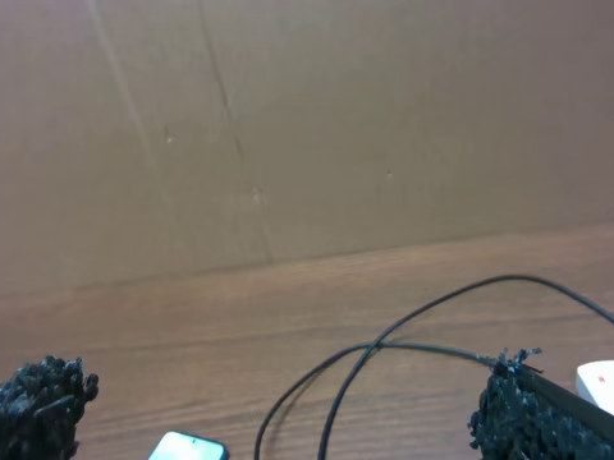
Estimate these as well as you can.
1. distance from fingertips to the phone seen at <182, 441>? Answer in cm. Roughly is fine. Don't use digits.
thirty-six centimetres
